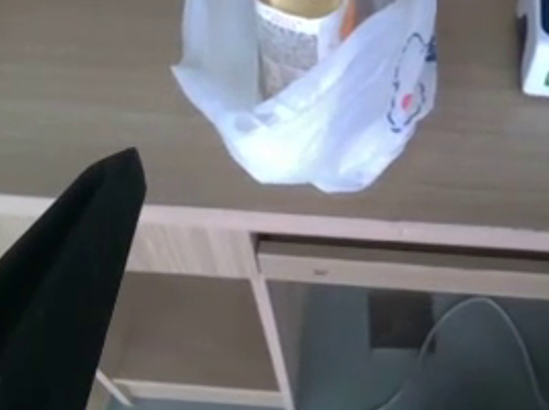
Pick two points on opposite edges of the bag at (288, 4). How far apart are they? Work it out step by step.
Physical size ≈ 17.8 cm
Opposite edges: (184, 4), (435, 4)
Apparent size = 435 - 184 = 251 px
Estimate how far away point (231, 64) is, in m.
0.475
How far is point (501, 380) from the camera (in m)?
1.139
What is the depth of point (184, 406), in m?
1.126
